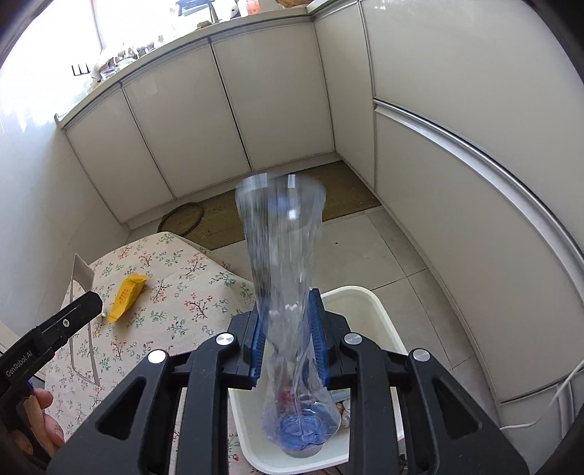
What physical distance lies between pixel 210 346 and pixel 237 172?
1002 mm

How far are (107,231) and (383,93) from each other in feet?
4.24

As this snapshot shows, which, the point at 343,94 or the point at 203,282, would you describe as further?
the point at 343,94

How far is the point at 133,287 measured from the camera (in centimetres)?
38.0

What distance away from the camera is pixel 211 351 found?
0.07m

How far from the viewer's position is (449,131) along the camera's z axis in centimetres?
28.8

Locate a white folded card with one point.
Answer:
(82,274)

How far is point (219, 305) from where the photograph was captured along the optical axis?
34.0cm

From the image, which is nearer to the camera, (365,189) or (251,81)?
(251,81)

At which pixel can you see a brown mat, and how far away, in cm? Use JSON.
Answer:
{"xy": [349, 193], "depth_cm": 87.7}

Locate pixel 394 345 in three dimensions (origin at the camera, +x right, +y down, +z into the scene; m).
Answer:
(0.134, 0.130, 0.238)

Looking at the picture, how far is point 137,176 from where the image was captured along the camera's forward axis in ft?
2.82

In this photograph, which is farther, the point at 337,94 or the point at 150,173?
the point at 150,173

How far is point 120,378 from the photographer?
255 millimetres

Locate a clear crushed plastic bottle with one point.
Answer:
(285, 256)

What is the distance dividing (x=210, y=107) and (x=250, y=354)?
0.93 metres

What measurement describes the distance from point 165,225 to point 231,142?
0.53 metres

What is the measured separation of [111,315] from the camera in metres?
0.33

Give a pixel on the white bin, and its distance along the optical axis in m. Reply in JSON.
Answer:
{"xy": [380, 311], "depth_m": 0.271}

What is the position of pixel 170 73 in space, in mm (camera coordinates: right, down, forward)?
(-453, -648, 599)

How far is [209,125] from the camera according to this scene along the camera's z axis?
2.616 ft
